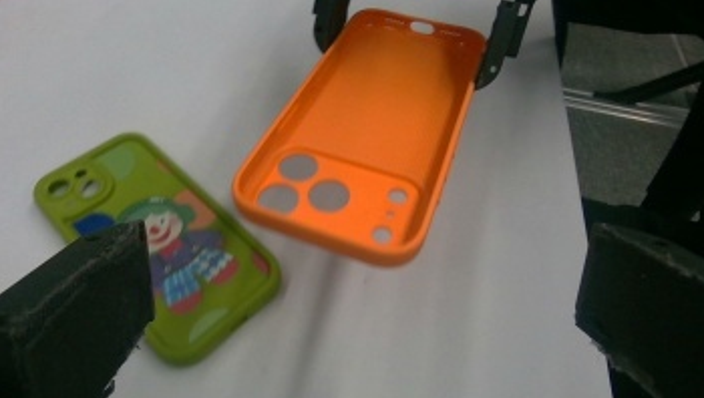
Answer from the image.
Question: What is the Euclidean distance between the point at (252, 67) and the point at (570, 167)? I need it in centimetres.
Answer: 25.1cm.

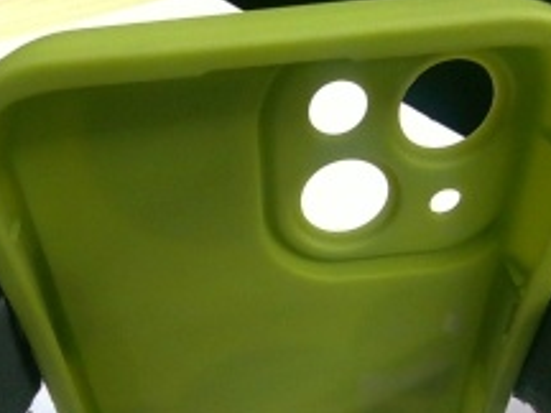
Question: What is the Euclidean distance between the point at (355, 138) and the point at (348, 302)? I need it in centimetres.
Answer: 2.5cm.

